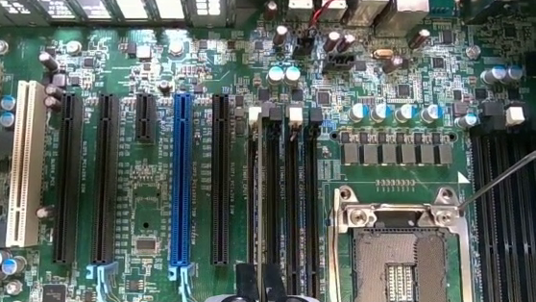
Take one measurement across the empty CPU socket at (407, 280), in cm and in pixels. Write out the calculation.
Real size ≈ 4.9 cm
Edges: (355, 282), (446, 279)
Size in pixels = √((446 - 355)² + (282 - 279)²) = 91 px
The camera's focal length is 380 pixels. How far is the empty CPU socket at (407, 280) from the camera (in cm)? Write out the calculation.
Depth = focal length × real size / size in pixels = 380 × 4.9 / 91 = 20.5 cm
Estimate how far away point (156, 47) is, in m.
0.216
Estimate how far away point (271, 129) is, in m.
0.199
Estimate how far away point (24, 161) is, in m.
0.192
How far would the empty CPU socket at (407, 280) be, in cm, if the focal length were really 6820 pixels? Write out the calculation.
Depth = focal length × real size / size in pixels = 6820 × 4.9 / 91 = 367.2 cm
